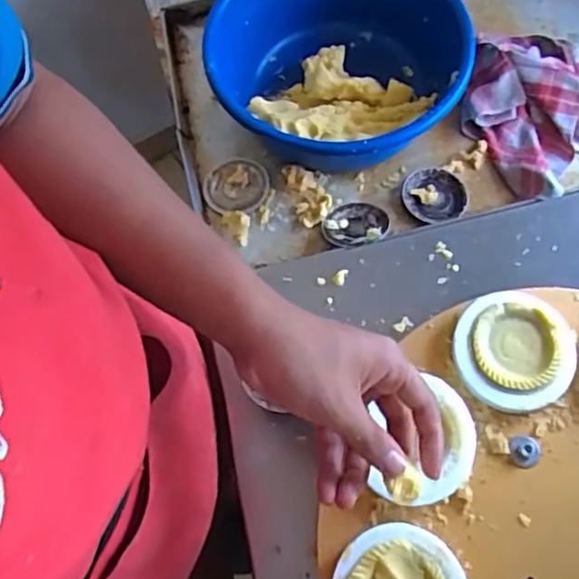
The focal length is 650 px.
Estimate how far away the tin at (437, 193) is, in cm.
75.9
